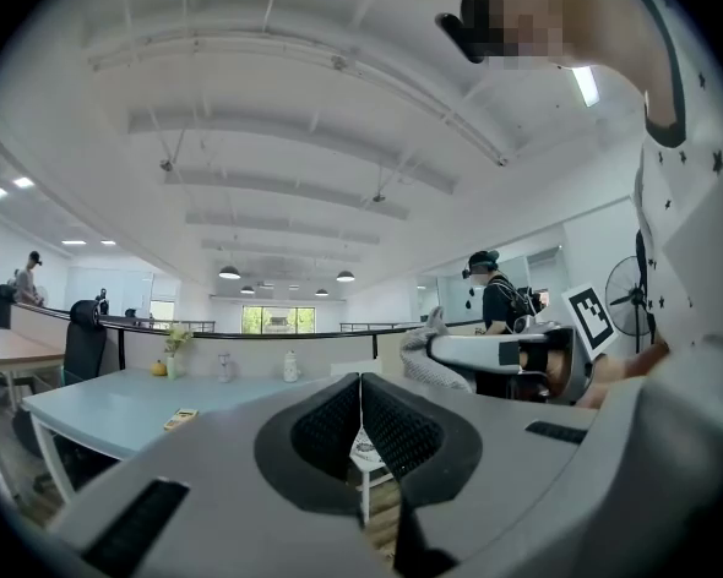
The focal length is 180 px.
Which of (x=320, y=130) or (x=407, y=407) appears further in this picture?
(x=320, y=130)

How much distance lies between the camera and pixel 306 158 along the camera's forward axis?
2.62 metres

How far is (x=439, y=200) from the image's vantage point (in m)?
3.70

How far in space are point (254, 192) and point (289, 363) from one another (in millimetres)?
3751

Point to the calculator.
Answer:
(181, 419)

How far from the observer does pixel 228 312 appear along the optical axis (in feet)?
17.13

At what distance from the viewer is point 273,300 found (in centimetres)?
557.2

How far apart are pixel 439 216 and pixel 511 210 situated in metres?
1.65

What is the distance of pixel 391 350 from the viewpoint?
4.673ft

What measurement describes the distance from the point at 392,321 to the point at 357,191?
334.8 centimetres

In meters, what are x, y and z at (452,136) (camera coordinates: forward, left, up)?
(2.075, -1.356, 2.222)

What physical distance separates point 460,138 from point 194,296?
7206mm

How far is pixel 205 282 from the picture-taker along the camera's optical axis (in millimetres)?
4822

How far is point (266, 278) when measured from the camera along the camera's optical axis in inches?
230.21

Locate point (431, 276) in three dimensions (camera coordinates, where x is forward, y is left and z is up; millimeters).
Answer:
(5157, -2037, 365)

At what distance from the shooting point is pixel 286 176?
9.894ft

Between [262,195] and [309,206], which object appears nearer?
[262,195]

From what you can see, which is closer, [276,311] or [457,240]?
[457,240]
